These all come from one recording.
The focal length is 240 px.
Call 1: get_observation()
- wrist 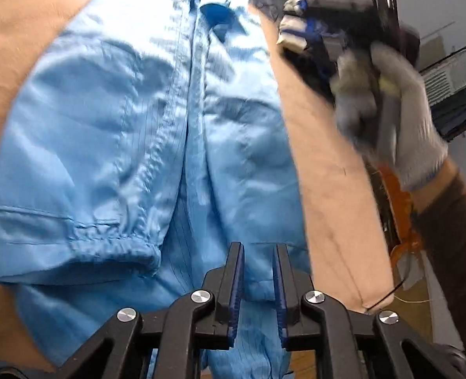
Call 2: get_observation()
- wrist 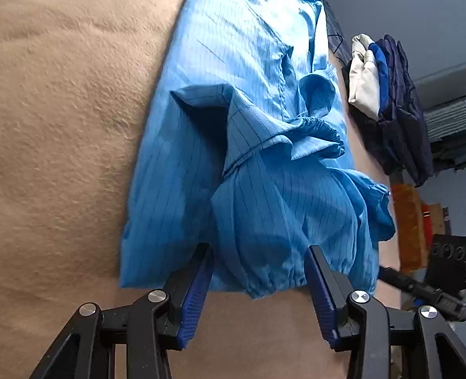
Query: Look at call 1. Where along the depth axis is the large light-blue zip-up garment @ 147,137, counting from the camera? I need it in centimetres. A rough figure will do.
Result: 19
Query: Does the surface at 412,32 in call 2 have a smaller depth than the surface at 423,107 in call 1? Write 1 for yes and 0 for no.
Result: 0
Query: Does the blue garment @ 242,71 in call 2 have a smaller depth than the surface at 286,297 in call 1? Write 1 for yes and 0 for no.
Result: 0
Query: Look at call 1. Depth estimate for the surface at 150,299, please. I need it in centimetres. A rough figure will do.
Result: 15
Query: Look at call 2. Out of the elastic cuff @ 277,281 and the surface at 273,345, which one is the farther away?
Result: surface at 273,345
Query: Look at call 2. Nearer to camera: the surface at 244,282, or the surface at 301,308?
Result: surface at 244,282
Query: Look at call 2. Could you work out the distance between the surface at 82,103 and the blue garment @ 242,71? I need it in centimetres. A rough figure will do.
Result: 15
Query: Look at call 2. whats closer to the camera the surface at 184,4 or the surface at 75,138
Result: surface at 75,138
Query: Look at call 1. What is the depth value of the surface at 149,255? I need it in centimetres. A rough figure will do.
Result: 15
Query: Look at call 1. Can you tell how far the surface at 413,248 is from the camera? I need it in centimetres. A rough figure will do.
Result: 145
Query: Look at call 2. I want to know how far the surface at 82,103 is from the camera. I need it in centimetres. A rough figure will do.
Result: 11
